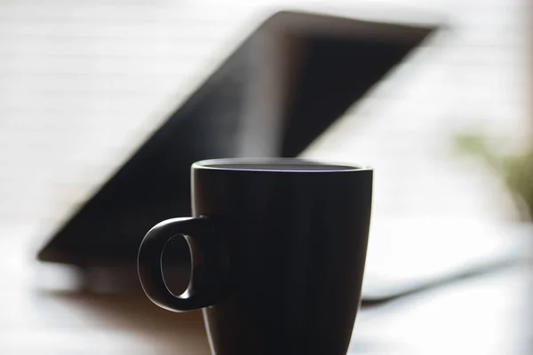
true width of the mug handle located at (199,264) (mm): 33
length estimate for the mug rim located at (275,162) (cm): 8.5
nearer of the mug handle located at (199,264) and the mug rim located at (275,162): mug handle
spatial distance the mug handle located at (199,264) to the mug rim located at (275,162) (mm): 88
